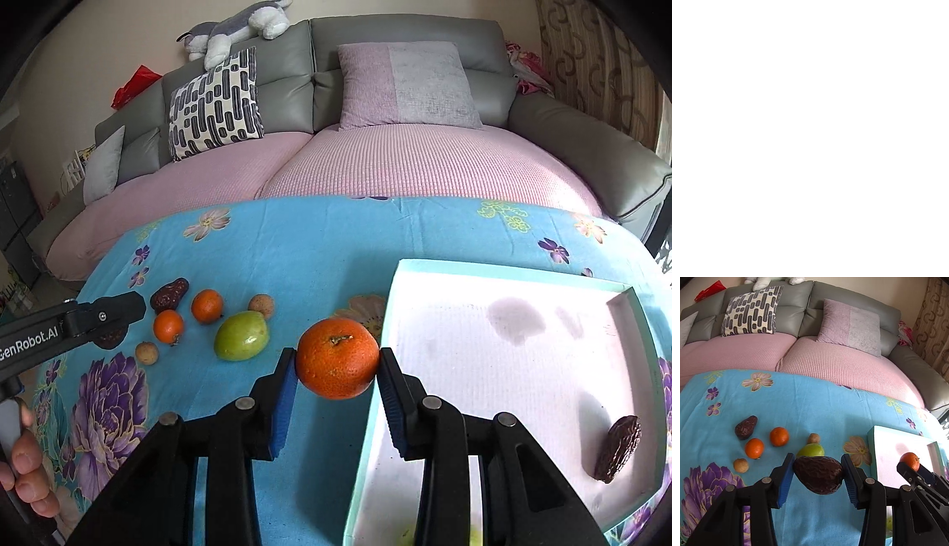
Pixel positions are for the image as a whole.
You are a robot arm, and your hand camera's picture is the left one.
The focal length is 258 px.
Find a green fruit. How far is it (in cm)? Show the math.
Pixel: (241, 342)
Edge pixels: (233, 315), (249, 359)
Size in pixels = sqrt((249 - 233)**2 + (359 - 315)**2) = 47 px
Physical size ~ 3.8 cm
Distance = focal length * physical size / size in pixels = 258 * 3.8 / 47 = 20.9 cm
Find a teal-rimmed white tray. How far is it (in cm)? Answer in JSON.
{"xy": [504, 275], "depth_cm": 19.2}
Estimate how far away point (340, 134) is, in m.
0.595
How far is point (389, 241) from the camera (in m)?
0.277
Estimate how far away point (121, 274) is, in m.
0.324
